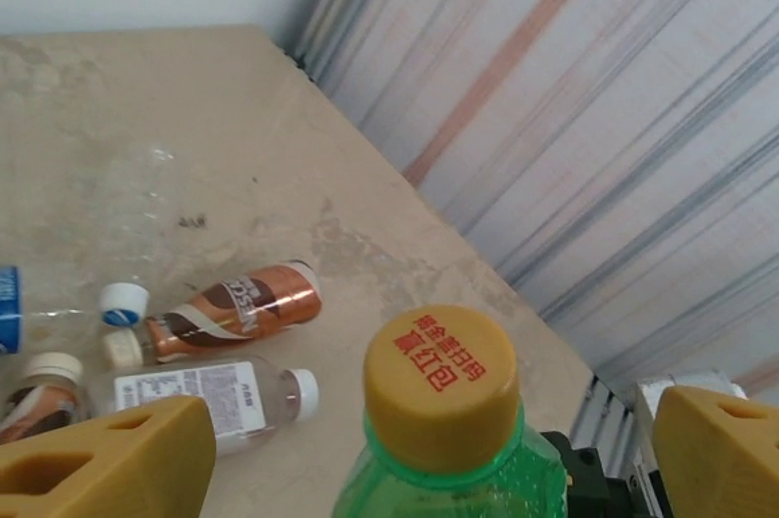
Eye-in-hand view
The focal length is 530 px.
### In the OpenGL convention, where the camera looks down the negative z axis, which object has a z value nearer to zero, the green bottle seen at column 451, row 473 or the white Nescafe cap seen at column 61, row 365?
the green bottle

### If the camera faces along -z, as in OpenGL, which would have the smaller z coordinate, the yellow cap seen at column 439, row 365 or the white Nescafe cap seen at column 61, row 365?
the white Nescafe cap

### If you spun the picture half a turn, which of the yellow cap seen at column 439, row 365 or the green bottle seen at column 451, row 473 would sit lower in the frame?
the yellow cap

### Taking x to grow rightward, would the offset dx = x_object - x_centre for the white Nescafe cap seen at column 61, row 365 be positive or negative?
negative

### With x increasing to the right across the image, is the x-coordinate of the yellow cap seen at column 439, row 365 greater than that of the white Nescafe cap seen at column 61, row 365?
yes

